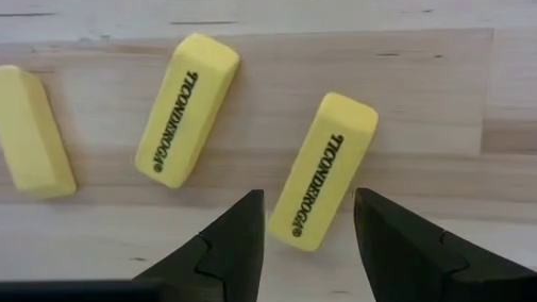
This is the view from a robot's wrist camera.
Query: The gripper should point straight at the yellow eraser @ (203, 64). How far must it move in each in-plane direction? Measure in mm.
Result: left 39 mm, up 40 mm
Query: Please give the horizontal and the vertical move that line up the jaws with the yellow block @ (14, 94). Measure in mm.
Result: left 121 mm, up 27 mm
Query: After going 18 mm forward, am I still short of the yellow block @ (14, 94)?
Result: yes
Query: distance camera the yellow eraser @ (203, 64)
Measure in mm.
Result: ~125 mm
